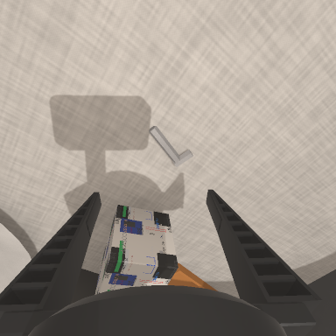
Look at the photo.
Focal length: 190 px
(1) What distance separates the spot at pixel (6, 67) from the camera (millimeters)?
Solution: 114
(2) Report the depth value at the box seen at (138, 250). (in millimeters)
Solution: 148
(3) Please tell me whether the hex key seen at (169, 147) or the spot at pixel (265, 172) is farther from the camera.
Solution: spot at pixel (265, 172)
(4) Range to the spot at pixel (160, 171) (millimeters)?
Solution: 171
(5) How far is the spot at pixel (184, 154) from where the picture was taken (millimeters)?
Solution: 159
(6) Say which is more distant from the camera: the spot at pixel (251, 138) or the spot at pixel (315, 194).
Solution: spot at pixel (315, 194)
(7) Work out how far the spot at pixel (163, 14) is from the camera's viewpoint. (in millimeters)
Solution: 113
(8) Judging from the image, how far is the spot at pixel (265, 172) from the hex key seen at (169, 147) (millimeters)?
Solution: 102
